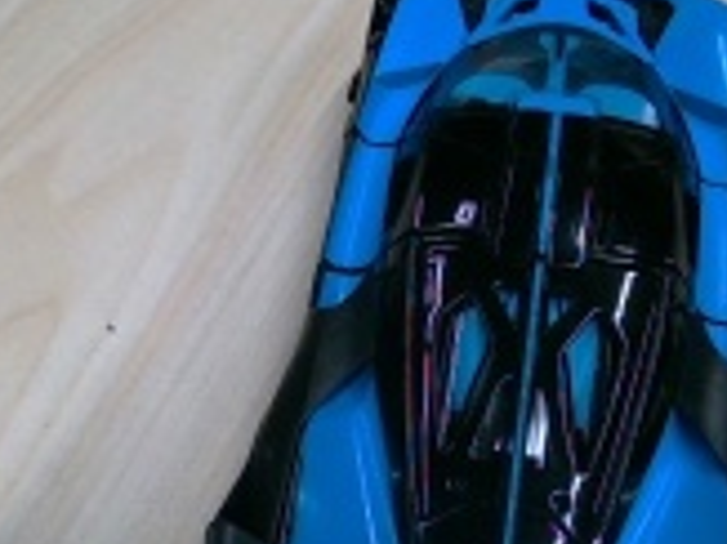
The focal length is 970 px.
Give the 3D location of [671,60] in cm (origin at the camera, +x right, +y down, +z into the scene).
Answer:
(5.1, -3.5, 16.8)

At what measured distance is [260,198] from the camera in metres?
0.18

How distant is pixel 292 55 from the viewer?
204mm

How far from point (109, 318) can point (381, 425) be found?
6.6cm

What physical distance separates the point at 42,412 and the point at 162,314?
0.03m

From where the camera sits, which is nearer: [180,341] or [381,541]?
[381,541]

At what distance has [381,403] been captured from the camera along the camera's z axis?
4.92 inches

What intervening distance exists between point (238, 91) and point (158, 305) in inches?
2.08

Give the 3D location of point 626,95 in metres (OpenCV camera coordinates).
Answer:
(0.040, -0.027, 0.155)

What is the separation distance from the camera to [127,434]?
0.15m

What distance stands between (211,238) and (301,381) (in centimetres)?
5.7

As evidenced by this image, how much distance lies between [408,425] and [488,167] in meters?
0.04

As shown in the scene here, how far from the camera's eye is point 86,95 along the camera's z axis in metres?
0.20

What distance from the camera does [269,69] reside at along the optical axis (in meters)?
0.20

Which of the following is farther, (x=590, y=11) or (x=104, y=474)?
(x=590, y=11)

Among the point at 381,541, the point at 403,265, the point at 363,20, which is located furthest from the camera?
the point at 363,20

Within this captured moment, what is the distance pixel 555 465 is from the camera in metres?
0.12

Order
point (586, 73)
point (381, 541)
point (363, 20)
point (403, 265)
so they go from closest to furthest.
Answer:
point (381, 541), point (403, 265), point (586, 73), point (363, 20)

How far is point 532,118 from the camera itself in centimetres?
14.7

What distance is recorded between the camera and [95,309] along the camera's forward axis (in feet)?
0.55

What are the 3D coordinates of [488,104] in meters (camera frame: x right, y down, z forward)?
(0.019, -0.025, 0.151)

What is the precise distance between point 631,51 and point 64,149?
0.11 m

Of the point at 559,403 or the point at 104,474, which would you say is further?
the point at 104,474
